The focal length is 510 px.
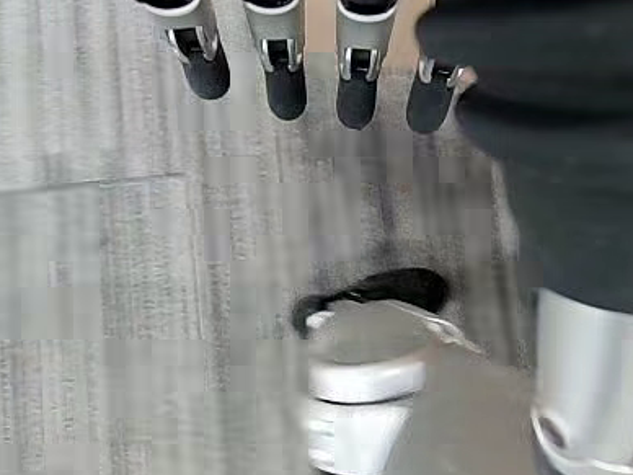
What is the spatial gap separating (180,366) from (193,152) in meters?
0.256

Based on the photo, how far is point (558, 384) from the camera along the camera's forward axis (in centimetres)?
8.2

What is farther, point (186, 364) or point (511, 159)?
point (186, 364)

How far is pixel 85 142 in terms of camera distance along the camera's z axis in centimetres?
63.2

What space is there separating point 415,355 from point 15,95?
24.12 inches

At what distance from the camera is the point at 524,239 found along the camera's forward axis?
0.073 m

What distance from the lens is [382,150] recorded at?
62.8cm

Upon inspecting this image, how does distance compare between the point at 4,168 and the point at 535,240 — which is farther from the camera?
the point at 4,168

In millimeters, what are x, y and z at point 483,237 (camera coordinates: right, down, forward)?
(200, 0, 616)

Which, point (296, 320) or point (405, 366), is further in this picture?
point (296, 320)

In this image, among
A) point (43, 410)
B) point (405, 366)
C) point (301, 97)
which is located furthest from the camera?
point (43, 410)

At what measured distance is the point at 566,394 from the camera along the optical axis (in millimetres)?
81

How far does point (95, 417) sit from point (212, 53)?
543 mm

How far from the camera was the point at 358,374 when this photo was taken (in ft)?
0.893

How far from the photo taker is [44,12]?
65.5cm

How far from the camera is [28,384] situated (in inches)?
23.37

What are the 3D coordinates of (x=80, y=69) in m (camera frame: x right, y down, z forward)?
(-0.294, -0.210, 0.645)

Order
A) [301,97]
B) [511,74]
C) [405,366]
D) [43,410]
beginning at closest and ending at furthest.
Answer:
[511,74], [301,97], [405,366], [43,410]

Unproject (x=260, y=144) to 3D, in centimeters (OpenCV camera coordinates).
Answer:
(-7.0, -11.4, 63.0)

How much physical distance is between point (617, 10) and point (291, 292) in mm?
569

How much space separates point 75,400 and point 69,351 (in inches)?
2.21

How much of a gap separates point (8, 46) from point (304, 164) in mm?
400

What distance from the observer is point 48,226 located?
0.618 meters
